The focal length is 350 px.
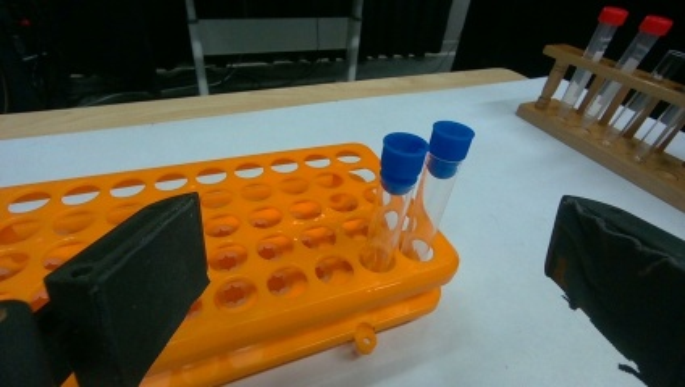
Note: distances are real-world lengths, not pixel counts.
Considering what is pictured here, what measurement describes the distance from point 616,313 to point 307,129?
12.57 inches

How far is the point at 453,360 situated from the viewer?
0.186 meters

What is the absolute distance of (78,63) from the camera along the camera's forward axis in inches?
63.05

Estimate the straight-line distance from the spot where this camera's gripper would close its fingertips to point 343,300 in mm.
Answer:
59

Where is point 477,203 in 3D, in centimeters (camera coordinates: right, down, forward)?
(11.3, 0.8, 29.4)

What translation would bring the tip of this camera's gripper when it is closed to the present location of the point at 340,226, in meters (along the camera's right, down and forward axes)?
(-0.011, 0.010, 0.075)

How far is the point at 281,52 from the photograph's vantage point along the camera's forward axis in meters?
2.100

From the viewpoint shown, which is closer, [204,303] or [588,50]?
[204,303]

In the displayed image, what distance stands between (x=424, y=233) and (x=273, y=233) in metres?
0.075

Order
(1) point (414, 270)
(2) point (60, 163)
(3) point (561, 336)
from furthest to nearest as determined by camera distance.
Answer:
(2) point (60, 163) → (3) point (561, 336) → (1) point (414, 270)

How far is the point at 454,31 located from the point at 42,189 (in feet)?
9.167

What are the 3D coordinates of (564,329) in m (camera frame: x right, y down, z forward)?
(0.132, 0.081, 0.207)

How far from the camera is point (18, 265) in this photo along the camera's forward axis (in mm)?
154

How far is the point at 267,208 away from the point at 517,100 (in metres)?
0.422

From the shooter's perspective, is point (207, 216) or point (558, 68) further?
point (558, 68)

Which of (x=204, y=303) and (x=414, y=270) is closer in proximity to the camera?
(x=204, y=303)

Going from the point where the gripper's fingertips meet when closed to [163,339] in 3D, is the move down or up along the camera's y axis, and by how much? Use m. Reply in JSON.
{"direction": "down", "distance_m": 0.023}

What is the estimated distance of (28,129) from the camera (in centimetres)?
34.5

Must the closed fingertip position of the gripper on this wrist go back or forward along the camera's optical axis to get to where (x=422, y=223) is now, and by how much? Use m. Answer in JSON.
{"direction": "forward", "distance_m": 0.051}

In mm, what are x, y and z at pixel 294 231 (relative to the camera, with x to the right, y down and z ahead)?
(-25, 19, 182)

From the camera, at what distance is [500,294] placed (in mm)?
223

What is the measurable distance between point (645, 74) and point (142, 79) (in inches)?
64.95

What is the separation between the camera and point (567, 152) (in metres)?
0.379

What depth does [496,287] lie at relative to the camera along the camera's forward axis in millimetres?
227

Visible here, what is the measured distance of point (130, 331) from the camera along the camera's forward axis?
0.062 m

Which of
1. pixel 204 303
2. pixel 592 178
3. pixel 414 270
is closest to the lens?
pixel 204 303

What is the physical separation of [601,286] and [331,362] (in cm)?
14.0
